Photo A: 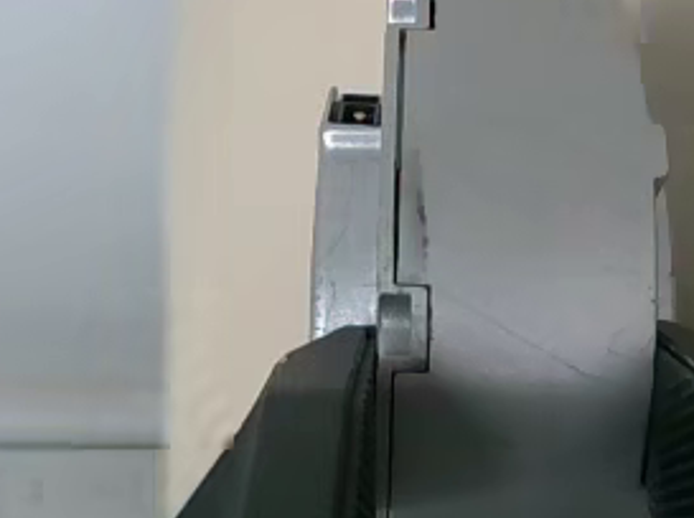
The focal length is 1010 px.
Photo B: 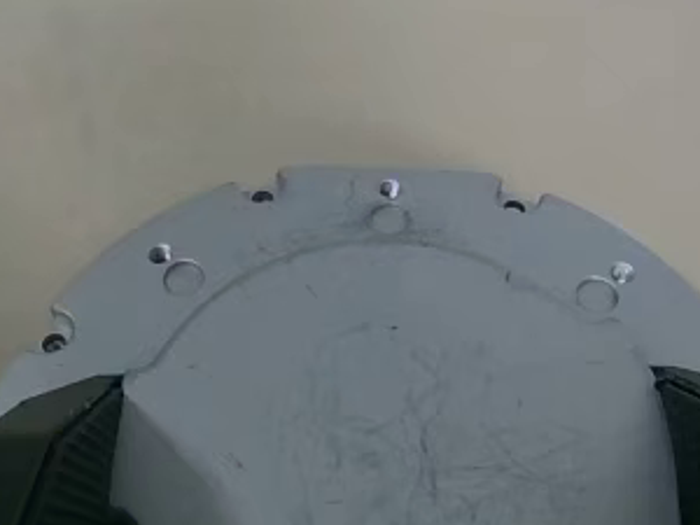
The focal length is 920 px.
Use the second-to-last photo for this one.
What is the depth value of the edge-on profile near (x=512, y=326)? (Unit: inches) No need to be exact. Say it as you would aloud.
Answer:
three inches
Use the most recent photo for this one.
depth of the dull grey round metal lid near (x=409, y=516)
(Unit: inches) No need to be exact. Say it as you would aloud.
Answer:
three inches
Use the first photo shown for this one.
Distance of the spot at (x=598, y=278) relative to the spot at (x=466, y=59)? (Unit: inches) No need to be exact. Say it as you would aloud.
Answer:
one inch
